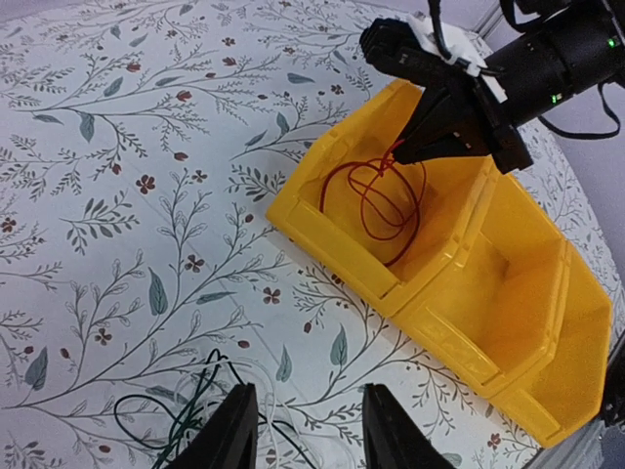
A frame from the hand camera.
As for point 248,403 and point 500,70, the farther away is point 500,70.
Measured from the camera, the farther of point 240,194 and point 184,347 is point 240,194.
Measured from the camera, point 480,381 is 230mm away.
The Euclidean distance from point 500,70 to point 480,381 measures 236mm.
